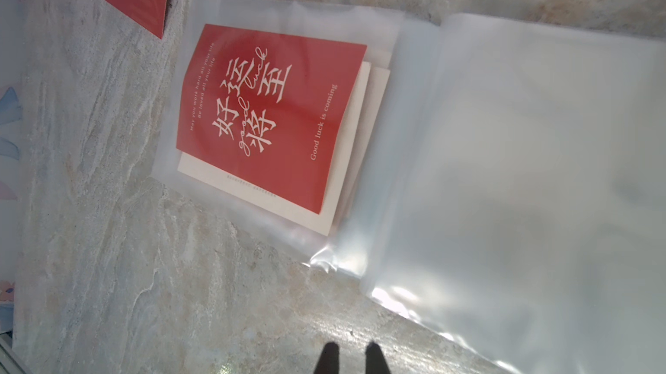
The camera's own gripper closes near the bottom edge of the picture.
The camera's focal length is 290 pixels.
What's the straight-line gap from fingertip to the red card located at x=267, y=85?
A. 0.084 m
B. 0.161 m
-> B
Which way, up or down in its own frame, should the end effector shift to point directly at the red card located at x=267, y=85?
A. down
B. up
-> B
